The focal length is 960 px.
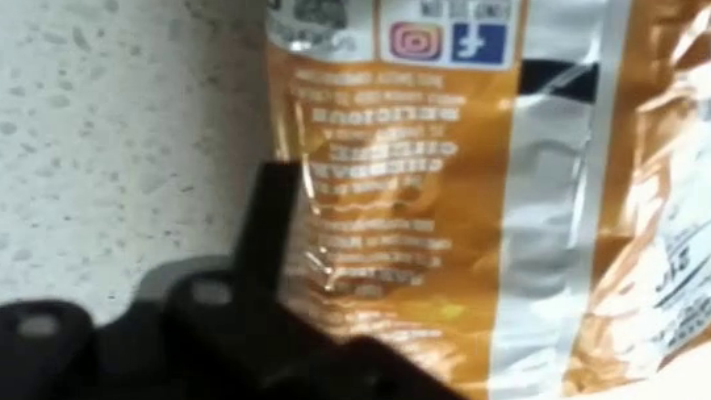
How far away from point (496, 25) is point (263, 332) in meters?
0.076

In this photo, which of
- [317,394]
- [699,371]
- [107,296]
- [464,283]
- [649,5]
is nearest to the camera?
[317,394]

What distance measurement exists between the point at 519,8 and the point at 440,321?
7.6 centimetres

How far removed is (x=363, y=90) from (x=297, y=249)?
0.132 feet

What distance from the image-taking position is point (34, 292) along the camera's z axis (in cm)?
23.8

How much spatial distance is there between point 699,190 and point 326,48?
0.086 meters

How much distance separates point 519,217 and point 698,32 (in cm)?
5.0

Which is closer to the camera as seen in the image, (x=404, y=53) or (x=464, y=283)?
(x=404, y=53)

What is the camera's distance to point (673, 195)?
19.5 centimetres

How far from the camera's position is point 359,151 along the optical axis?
7.07 inches

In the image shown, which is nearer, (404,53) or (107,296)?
(404,53)

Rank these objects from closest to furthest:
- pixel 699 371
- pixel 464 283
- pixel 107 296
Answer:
1. pixel 464 283
2. pixel 107 296
3. pixel 699 371

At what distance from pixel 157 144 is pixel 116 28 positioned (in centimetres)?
3.1

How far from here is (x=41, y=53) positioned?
19.6 centimetres

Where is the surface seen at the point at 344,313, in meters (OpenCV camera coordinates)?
(-0.002, 0.023, 0.205)

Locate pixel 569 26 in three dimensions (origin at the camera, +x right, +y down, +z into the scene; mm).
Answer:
(37, -30, 162)

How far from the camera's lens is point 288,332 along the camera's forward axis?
10.8cm

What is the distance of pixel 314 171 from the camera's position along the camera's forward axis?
0.183m

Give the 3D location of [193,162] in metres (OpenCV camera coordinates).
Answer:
(-0.037, -0.009, 0.221)

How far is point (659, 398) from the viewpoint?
0.311 meters

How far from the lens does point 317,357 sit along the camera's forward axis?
0.322 feet

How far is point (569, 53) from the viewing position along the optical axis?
6.52 inches
